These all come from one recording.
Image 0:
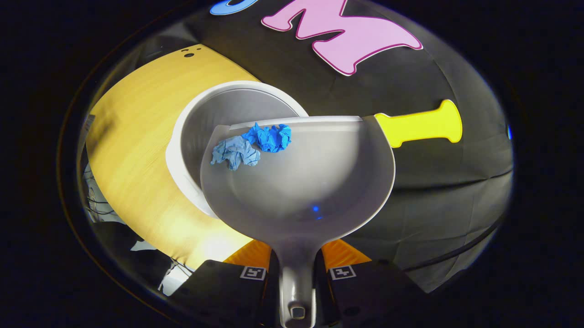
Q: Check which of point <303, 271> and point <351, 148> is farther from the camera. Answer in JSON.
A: {"value": "point <351, 148>"}
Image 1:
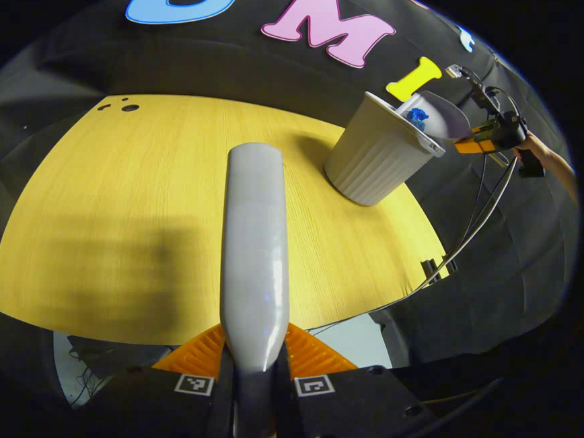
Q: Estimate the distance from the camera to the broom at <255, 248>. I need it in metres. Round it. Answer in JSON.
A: {"value_m": 0.11}
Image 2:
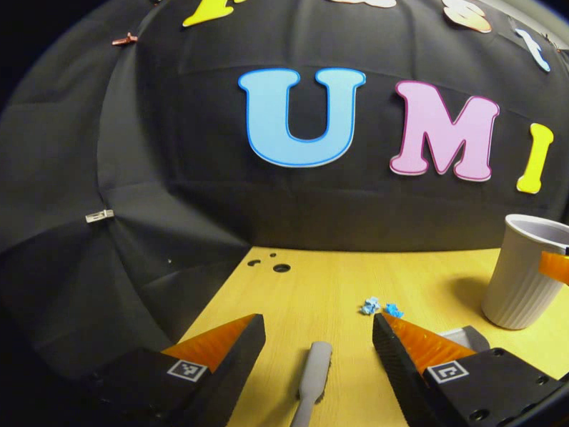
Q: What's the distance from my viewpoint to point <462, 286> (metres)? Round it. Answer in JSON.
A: {"value_m": 0.44}
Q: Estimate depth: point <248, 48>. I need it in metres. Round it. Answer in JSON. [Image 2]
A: {"value_m": 0.43}
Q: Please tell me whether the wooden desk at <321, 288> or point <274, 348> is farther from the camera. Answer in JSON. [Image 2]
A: {"value": "wooden desk at <321, 288>"}
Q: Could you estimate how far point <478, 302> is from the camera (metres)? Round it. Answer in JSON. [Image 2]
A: {"value_m": 0.37}
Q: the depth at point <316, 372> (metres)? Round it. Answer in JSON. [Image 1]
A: {"value_m": 0.08}
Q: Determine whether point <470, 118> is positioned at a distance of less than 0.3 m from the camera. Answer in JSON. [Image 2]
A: {"value": false}
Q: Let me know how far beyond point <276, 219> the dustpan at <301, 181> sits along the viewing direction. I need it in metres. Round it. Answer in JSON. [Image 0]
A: {"value_m": 0.02}
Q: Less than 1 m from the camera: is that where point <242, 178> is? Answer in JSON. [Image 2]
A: {"value": true}
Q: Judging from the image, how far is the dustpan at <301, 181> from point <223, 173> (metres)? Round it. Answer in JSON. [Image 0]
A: {"value_m": 0.09}
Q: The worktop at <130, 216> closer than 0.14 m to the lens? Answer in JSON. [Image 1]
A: {"value": false}
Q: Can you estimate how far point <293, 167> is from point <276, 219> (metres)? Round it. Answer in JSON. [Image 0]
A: {"value_m": 0.07}
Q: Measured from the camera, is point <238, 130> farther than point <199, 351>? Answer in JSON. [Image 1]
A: {"value": true}
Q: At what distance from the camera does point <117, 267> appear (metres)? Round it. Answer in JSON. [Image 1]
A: {"value_m": 0.20}
